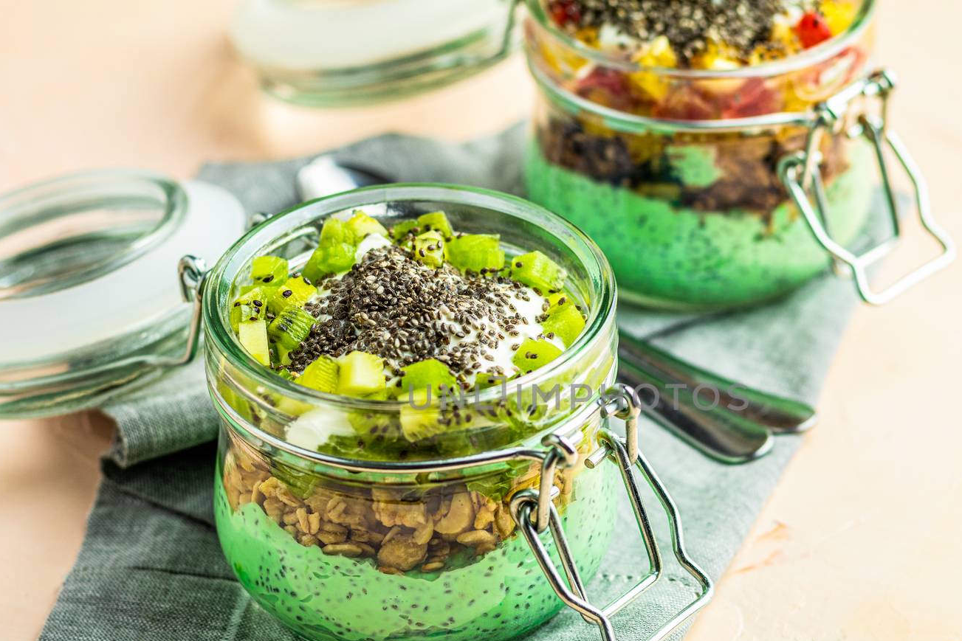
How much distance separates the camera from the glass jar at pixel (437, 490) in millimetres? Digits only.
392

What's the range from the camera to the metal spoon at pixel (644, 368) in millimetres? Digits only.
508

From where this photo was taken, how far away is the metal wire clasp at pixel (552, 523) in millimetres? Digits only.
388

